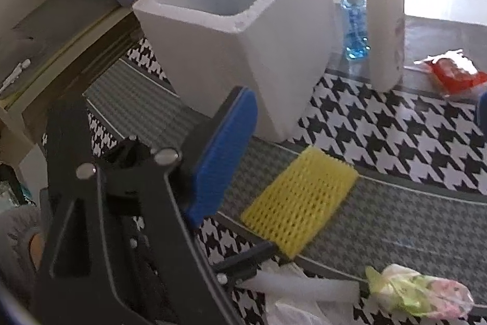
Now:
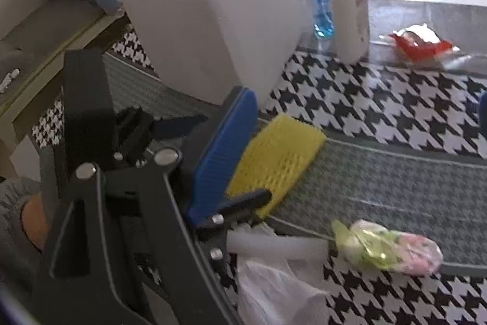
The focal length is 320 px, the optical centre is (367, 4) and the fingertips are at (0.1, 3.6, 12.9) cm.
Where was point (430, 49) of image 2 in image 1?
[467, 80]
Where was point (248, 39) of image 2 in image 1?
[278, 69]
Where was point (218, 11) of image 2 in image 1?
[246, 44]
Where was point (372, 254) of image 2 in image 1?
[407, 303]
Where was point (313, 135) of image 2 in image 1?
[345, 172]
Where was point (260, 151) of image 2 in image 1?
[290, 186]
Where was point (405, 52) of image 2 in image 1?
[441, 82]
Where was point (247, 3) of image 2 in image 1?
[276, 30]
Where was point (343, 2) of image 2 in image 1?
[381, 30]
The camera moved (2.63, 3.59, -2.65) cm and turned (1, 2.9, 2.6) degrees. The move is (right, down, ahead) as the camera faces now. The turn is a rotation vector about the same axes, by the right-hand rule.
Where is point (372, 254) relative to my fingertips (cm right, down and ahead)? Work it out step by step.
Match in image 1: (407, 303)
Lens distortion: too large to triangulate
Depth ≈ 17.3 cm
Right of the camera ≈ 0.3 cm
Down from the camera ≈ 17.4 cm
Offset = (right, down, depth) − fingertips = (0.3, 17.4, 17.3) − (0.1, 3.6, 12.9) = (0.2, 13.8, 4.4) cm
Would the fingertips close on that exact spot? no
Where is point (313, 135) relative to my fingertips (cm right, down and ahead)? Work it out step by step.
Match in image 1: (345, 172)
Lens distortion: too large to triangulate
Depth ≈ 29.7 cm
Right of the camera ≈ -5.4 cm
Down from the camera ≈ 13.0 cm
Offset = (right, down, depth) − fingertips = (-5.4, 13.0, 29.7) − (0.1, 3.6, 12.9) = (-5.5, 9.4, 16.8) cm
Would the fingertips close on that exact spot? no
